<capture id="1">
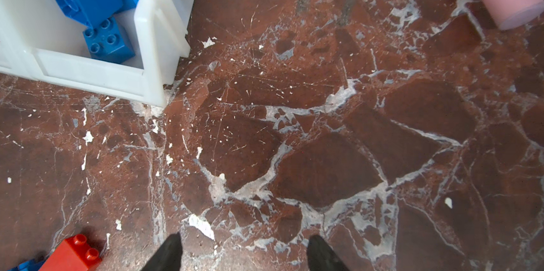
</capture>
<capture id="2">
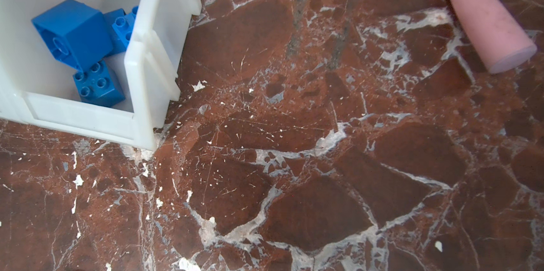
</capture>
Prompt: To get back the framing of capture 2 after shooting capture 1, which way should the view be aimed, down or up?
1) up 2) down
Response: 1)

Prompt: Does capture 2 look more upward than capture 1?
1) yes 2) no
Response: 1)

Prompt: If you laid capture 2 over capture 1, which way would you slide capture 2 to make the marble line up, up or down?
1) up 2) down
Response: 1)

